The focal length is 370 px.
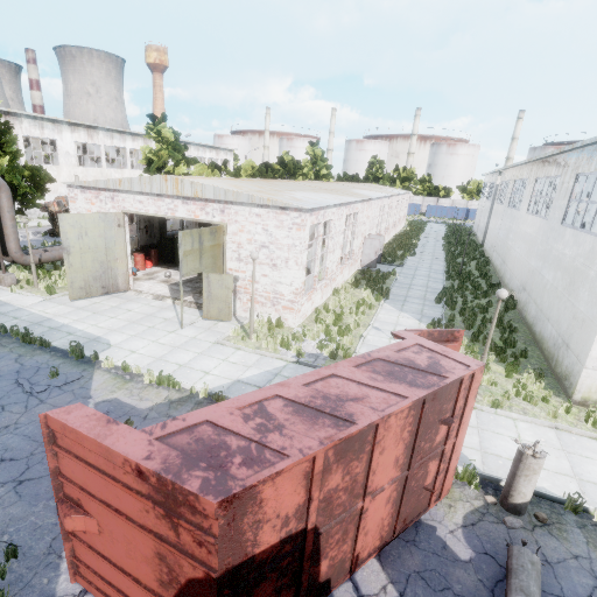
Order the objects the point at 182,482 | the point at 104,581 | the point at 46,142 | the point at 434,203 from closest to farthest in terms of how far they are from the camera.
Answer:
the point at 182,482 < the point at 104,581 < the point at 46,142 < the point at 434,203

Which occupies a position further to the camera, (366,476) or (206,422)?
(366,476)

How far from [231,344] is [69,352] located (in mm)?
5372

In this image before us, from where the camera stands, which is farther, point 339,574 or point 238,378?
point 238,378

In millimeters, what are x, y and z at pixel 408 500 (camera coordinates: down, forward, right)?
(3666, 6686, 1980)

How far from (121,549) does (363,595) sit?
3794 millimetres

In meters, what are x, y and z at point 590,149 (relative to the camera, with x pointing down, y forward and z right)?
(-5.71, 15.13, 11.26)

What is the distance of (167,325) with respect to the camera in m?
15.1

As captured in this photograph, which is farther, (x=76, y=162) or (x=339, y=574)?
(x=76, y=162)

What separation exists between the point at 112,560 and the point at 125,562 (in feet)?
0.98

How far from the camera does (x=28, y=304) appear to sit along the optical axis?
628 inches

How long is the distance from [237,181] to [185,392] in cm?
1220

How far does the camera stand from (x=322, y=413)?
5.07 metres

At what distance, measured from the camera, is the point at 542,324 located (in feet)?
53.1

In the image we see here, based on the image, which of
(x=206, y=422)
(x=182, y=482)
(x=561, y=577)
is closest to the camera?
(x=182, y=482)

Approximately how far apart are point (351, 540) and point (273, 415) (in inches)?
102

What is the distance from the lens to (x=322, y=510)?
4866 mm

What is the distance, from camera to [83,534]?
4975mm

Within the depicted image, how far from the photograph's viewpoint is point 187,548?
393cm

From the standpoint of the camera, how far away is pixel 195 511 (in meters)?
3.69

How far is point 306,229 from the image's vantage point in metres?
15.0

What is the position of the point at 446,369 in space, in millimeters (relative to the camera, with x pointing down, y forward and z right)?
(1247, 6589, 2568)

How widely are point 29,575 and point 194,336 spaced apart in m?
9.30
